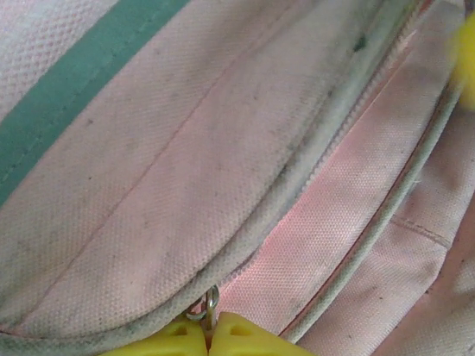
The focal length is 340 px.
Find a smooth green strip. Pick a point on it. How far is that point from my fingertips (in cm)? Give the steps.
Where the fingertips would meet: at (207, 333), depth ≈ 9.4 cm
Smooth green strip: at (34, 124), depth ≈ 7.8 cm
Forward = object depth - fingertip depth = 7.8 - 9.4 = -1.6 cm
Right of the fingertips ≈ -4.0 cm
Down from the fingertips ≈ -5.4 cm
Distance = √(forward² + right² + down²) = √((-1.6)² + (-4.0)² + (-5.4)²) = 6.9 cm
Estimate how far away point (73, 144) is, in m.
0.08
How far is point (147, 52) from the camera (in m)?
0.09
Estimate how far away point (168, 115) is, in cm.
8.8
